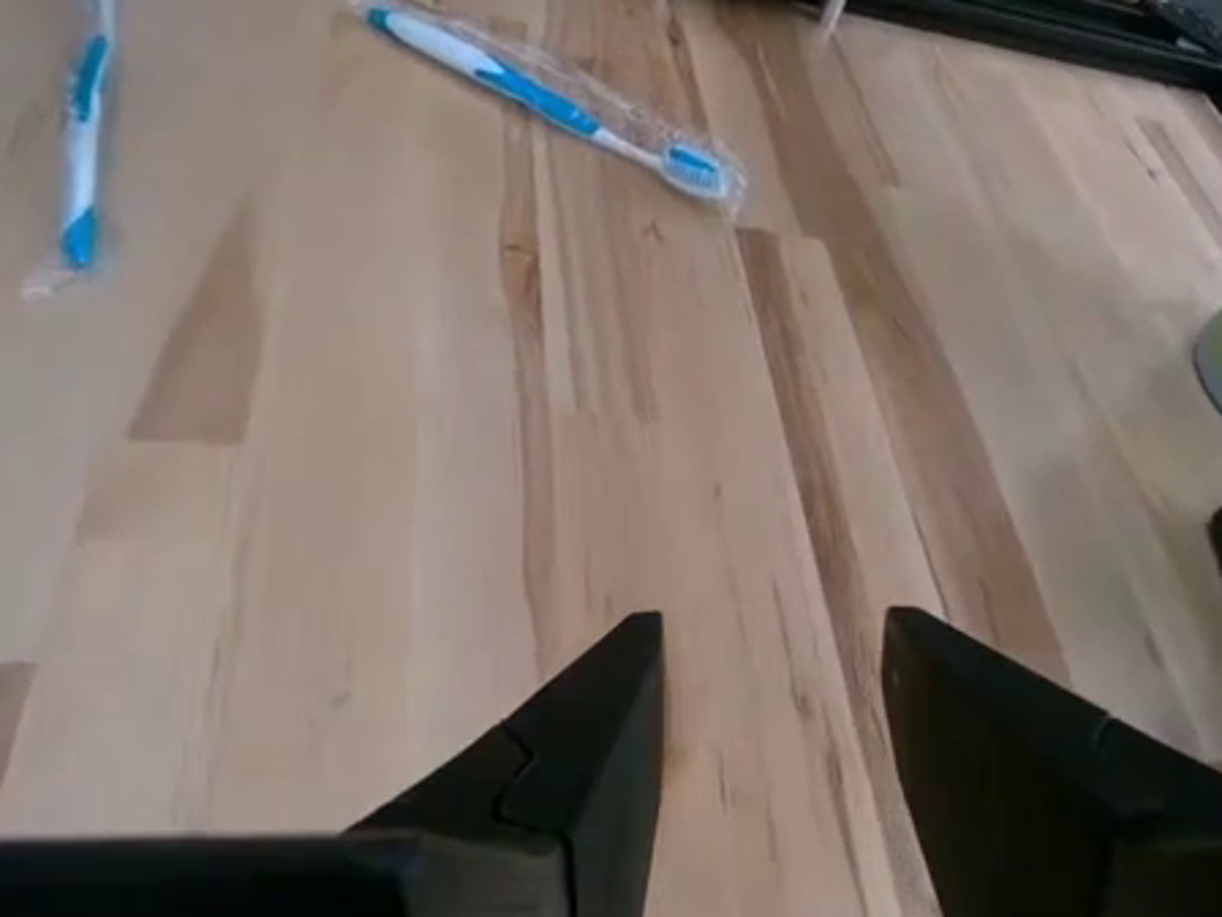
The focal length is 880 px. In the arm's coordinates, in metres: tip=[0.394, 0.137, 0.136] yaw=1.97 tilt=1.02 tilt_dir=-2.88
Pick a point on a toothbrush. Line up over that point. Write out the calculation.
Toothbrush: at (681, 164)
Where the gripper would land: (621, 903)
Offset right in the image ≈ 0.007 m
Offset up in the image ≈ 0.313 m
Image right, in the arm's axes = (cos(yaw), sin(yaw)) = (cos(1.97), sin(1.97)) = (-0.389, 0.921)
Image up, in the arm's axes = (-sin(yaw), cos(yaw)) = (-0.921, -0.389)
Move = offset right * image right + offset up * image up = 0.007 * (-0.389, 0.921) + 0.313 * (-0.921, -0.389) = (-0.291, -0.115) m
Target = tip + move = (0.394, 0.137) + (-0.291, -0.115) = (0.103, 0.022) m
Length of the move = sqrt((-0.291)^2 + (-0.115)^2) = 0.313 m
Already lined up (within 0.02 m)? 0.313 >= 0.02, so no
